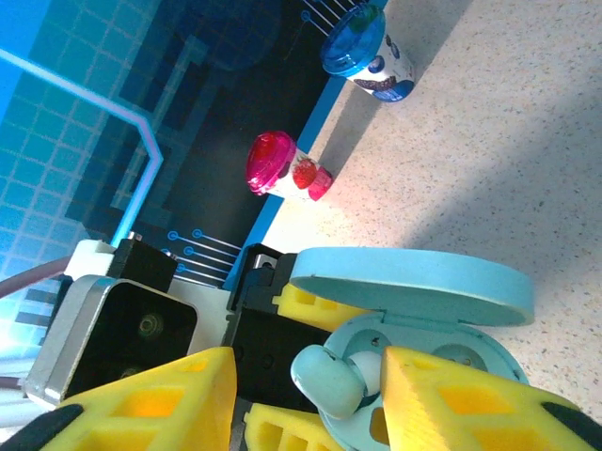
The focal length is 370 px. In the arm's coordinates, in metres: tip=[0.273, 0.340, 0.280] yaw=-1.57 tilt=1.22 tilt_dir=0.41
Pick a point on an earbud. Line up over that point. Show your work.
Earbud: at (335, 384)
Spot straight below the gripper: (355, 375)
Error right in the image ≈ -0.005 m
Error up in the image ≈ -0.002 m
Image right, in the arm's axes = (cos(yaw), sin(yaw)) = (cos(-1.57), sin(-1.57)) = (0.001, -1.000)
Image up, in the arm's axes = (-sin(yaw), cos(yaw)) = (1.000, 0.001)
Move = error right * image right + error up * image up = -0.005 * (0.001, -1.000) + (-0.002) * (1.000, 0.001) = (-0.002, 0.005) m
Goal = tip + move = (0.273, 0.340) + (-0.002, 0.005) = (0.271, 0.345) m
Length of the move = sqrt((-0.002)^2 + 0.005^2) = 0.005 m
Lined up before moving (within 0.02 m)? 0.005 < 0.02, so yes
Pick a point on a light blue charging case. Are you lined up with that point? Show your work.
Light blue charging case: at (419, 279)
Spot straight below the gripper: (355, 375)
Error right in the image ≈ 0.033 m
Error up in the image ≈ 0.013 m
Image right, in the arm's axes = (cos(yaw), sin(yaw)) = (cos(-1.57), sin(-1.57)) = (0.001, -1.000)
Image up, in the arm's axes = (-sin(yaw), cos(yaw)) = (1.000, 0.001)
Move = error right * image right + error up * image up = 0.033 * (0.001, -1.000) + 0.013 * (1.000, 0.001) = (0.013, -0.033) m
Goal = tip + move = (0.273, 0.340) + (0.013, -0.033) = (0.286, 0.307) m
Length of the move = sqrt(0.013^2 + (-0.033)^2) = 0.035 m
Lined up (within 0.02 m)? 0.035 >= 0.02, so no
